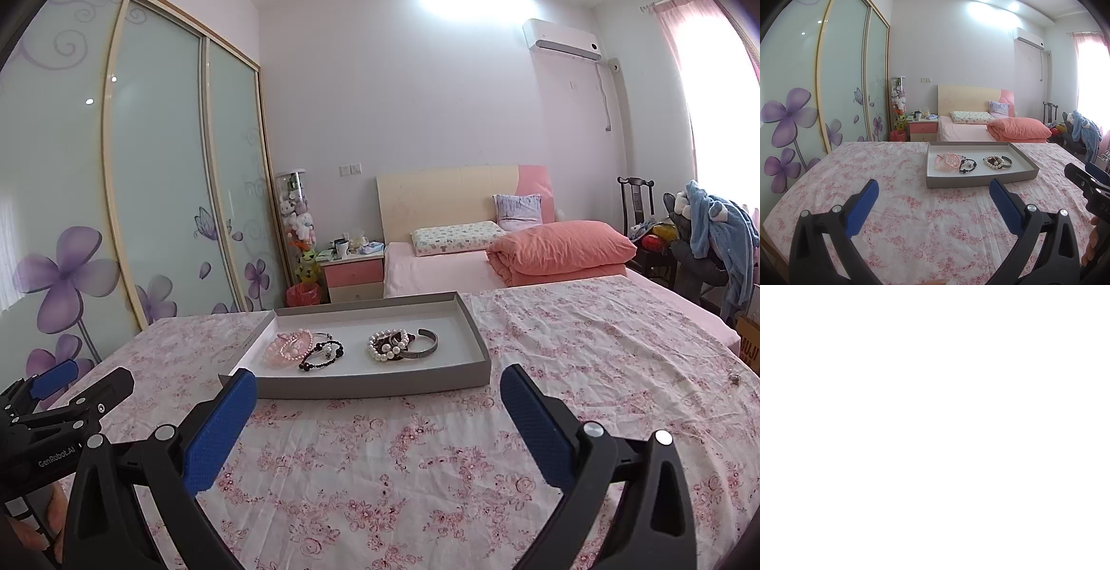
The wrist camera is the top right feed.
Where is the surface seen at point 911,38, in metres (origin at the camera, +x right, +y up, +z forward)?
(-0.405, 1.815, 1.796)

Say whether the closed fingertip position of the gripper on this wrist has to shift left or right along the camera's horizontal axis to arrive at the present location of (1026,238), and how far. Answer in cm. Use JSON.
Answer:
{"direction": "right", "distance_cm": 4.4}

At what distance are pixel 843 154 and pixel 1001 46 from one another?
286.5 centimetres

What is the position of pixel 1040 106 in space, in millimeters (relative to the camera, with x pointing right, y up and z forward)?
(2424, 832, 2272)

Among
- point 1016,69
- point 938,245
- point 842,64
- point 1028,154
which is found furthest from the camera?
point 1016,69

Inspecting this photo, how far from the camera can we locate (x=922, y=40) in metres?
1.820

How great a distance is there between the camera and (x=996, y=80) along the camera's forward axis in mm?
2106

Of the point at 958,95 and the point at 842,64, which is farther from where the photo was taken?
the point at 958,95

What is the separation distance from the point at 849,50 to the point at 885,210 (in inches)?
56.48

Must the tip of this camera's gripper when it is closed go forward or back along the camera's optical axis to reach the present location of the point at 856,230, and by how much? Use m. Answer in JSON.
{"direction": "back", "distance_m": 0.070}

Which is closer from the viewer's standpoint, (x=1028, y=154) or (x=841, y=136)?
(x=1028, y=154)

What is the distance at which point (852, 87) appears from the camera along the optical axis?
3.609 feet

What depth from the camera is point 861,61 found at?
115.7 centimetres

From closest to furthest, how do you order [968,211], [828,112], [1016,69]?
[968,211], [828,112], [1016,69]

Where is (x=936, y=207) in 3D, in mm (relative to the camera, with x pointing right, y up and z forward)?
(4, -129, 247)

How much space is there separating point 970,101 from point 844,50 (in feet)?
6.610

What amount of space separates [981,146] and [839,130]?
3.670 ft

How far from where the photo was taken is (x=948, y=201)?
0.862ft

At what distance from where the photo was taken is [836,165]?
359mm

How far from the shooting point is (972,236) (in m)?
0.180

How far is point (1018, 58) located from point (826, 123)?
316.8 centimetres

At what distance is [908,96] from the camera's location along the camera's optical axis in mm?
2202

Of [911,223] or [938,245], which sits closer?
[938,245]

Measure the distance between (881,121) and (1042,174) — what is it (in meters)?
2.052

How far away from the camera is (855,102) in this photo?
119.2cm

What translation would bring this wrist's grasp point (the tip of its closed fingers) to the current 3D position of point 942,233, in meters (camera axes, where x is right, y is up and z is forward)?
(0.013, -0.119, 0.059)

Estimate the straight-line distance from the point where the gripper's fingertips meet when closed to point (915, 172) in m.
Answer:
0.240
